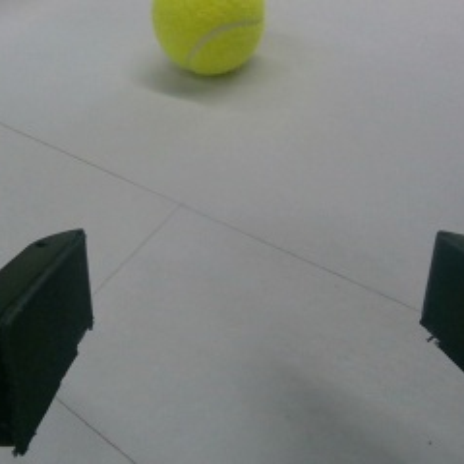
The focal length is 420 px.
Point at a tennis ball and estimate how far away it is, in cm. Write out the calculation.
Location: (207, 29)
Edge pixels: (157, 37), (260, 37)
Size in the image = 260 - 157 = 103 px
True size ≈ 5.9 cm
Distance from the camera = focal length · true size / size in the image = 420 · 5.9 / 103 = 24.1 cm
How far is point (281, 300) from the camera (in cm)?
15.7
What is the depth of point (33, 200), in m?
0.20
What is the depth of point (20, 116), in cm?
25.0
